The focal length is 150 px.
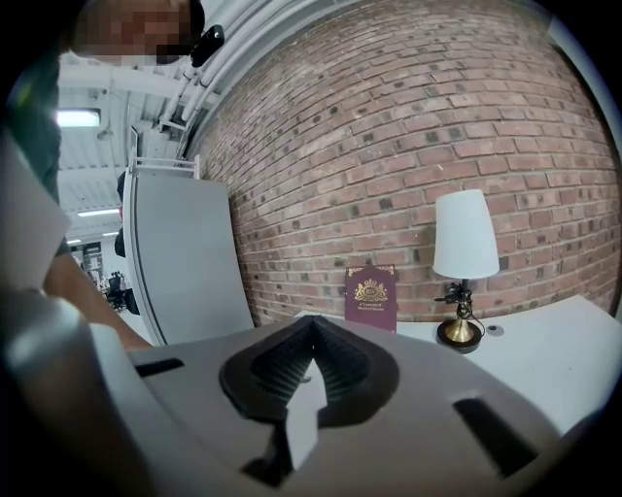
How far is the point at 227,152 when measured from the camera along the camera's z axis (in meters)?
0.873

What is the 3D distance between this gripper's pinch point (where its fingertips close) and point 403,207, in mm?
440

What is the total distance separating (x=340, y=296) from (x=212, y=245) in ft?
2.237

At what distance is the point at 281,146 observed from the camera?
1.996 ft

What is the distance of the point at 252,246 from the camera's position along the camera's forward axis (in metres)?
0.818

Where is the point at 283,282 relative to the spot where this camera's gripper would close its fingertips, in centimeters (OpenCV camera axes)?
(-13.8, 14.4, 60.9)

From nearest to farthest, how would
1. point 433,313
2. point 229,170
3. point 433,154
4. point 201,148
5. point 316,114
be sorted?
1. point 433,154
2. point 433,313
3. point 316,114
4. point 229,170
5. point 201,148

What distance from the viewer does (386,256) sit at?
44.6 centimetres

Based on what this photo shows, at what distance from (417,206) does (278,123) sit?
722mm

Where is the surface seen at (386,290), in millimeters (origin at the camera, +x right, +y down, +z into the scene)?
(216, 137, 390)

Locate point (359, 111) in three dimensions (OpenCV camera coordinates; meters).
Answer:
(0.169, -0.478, 0.405)

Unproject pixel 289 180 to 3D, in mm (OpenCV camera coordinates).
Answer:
(-101, -282, 611)

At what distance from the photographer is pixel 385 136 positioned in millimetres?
384

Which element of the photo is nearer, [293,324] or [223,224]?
[293,324]

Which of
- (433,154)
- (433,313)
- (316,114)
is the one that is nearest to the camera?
(433,154)

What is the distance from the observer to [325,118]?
477 millimetres

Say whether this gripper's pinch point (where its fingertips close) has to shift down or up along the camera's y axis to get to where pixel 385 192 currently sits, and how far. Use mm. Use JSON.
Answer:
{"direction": "up", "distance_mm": 215}

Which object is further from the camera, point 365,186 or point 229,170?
point 229,170

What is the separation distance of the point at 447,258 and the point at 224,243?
926 millimetres

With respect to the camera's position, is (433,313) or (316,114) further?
(316,114)

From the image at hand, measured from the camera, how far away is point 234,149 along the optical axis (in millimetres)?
823

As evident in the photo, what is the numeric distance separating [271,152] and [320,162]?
30.0 cm

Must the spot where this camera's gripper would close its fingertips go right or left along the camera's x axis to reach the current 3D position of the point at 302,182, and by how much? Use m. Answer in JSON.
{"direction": "left", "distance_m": 0.031}

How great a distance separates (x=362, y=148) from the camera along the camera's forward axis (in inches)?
17.02

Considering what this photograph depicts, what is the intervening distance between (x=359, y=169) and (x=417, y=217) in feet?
0.803

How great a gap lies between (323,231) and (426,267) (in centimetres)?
37.6

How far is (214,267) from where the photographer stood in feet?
2.239
